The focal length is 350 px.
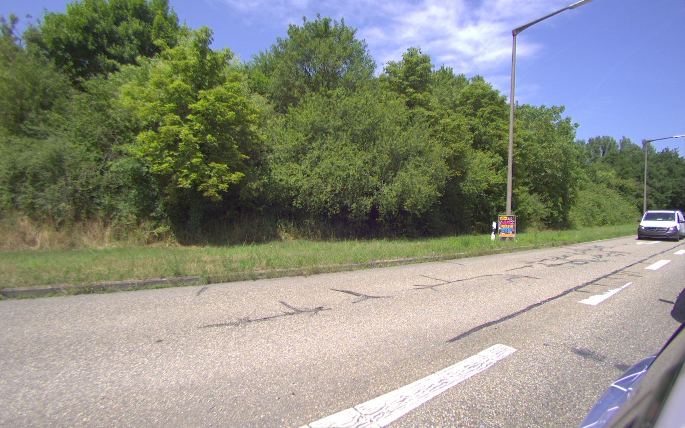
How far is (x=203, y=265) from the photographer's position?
24.2 ft

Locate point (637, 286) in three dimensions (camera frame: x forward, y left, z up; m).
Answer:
(7.07, -5.97, -1.48)

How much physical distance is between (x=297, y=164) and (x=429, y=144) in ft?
18.8

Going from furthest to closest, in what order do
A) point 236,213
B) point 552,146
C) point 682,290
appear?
point 552,146
point 236,213
point 682,290

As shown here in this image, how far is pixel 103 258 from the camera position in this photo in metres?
8.41

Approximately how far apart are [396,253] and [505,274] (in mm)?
2934

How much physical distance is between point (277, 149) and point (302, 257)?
814 centimetres

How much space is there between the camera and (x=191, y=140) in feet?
36.4

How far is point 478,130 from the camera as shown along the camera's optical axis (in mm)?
22143

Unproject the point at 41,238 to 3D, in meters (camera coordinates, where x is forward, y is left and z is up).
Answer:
(11.28, 9.43, -0.88)

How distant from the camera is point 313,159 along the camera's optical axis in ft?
47.8

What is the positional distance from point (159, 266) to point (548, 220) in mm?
30231

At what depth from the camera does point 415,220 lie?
19158 millimetres

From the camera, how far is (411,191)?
13584 mm

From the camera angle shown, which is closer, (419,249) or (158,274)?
(158,274)

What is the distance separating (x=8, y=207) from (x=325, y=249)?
408 inches

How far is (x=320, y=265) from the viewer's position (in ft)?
27.2

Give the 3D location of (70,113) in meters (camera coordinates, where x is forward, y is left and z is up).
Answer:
(13.79, 10.42, 3.61)

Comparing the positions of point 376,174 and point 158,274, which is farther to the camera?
point 376,174

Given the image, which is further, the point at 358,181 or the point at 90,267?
the point at 358,181

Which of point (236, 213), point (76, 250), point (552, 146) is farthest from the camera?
point (552, 146)

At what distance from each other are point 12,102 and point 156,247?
27.8ft

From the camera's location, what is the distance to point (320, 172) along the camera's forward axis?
13995 millimetres
